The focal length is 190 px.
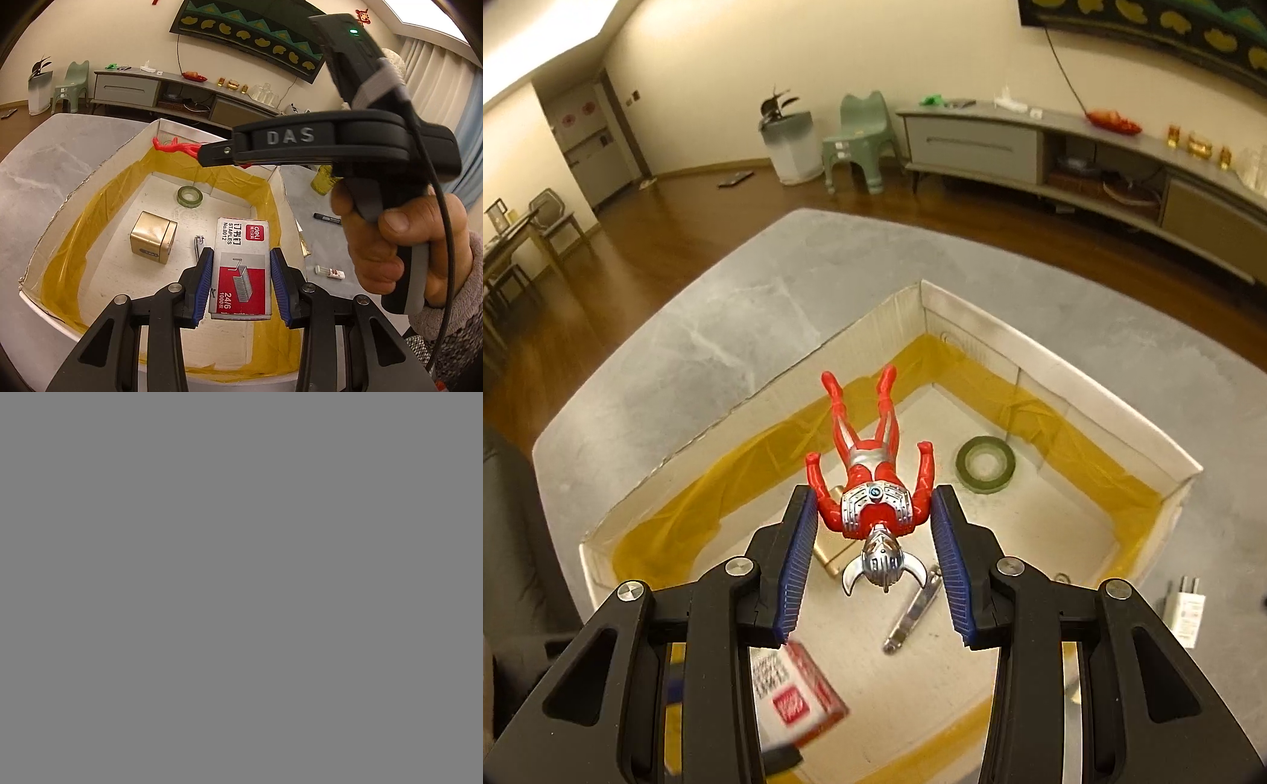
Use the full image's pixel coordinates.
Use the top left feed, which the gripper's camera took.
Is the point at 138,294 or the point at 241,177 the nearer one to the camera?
the point at 138,294

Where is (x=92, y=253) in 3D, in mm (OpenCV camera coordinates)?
(-182, 60, 165)

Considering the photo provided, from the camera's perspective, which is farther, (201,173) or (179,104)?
(179,104)

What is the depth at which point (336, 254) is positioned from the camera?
395mm

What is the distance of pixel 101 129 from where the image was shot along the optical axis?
37.8 cm

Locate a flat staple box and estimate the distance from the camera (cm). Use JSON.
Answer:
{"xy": [242, 268], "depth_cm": 11.2}

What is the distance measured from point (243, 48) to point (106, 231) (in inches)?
67.41

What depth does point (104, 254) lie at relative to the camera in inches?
7.80

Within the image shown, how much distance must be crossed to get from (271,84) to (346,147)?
6.277 feet

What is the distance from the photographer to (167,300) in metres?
0.068

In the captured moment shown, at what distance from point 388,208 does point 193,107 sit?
5.394 feet

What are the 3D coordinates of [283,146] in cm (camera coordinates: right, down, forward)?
(1.8, -2.5, 7.6)

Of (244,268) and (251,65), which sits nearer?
(244,268)

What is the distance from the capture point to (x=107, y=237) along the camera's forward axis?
20.4 centimetres

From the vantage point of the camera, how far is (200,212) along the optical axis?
1.068 ft

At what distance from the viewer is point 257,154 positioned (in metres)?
0.083

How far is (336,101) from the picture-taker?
1694 millimetres

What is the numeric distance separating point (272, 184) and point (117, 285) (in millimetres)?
281
